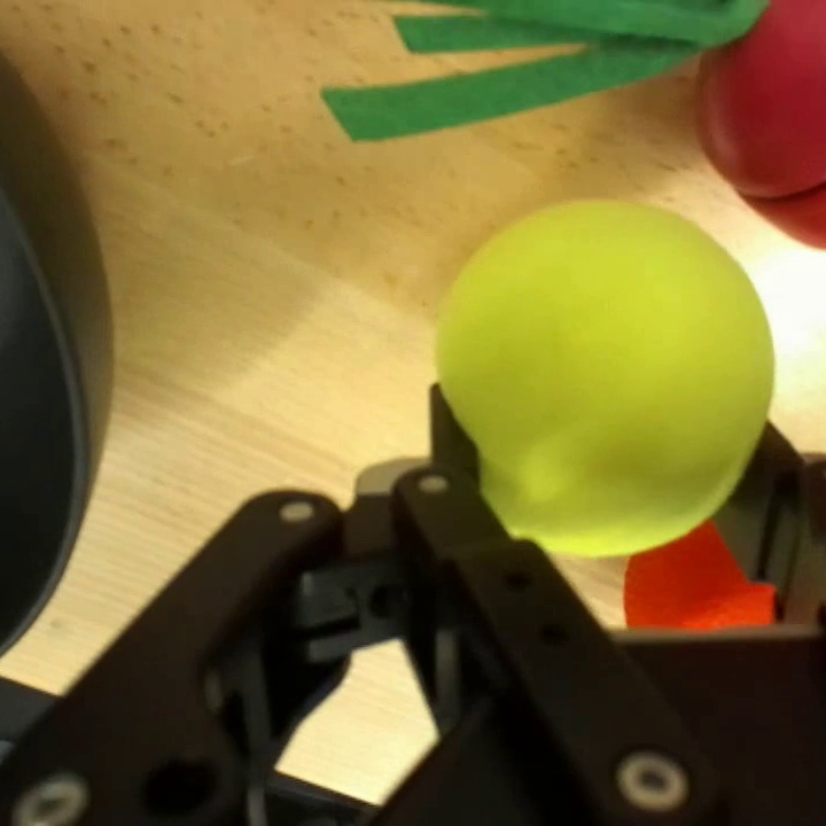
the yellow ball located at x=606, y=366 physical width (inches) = 2.1
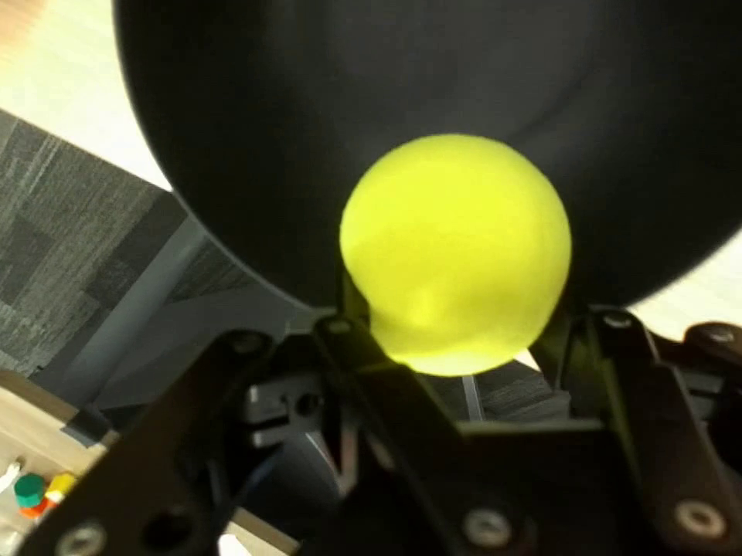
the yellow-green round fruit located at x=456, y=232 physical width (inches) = 2.2
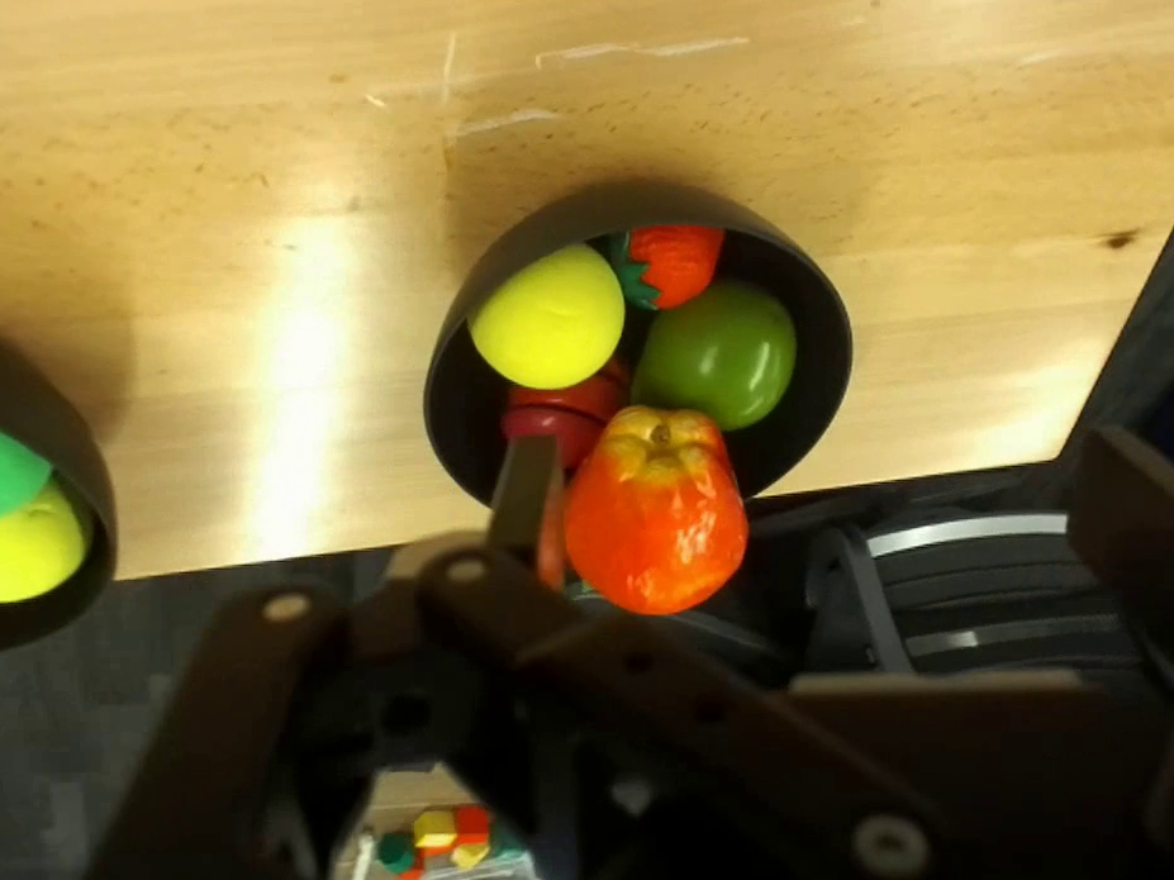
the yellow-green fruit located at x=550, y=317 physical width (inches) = 2.3
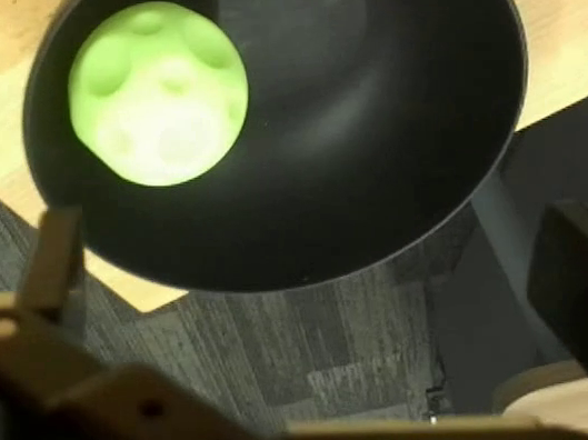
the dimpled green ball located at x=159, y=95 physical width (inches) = 2.4
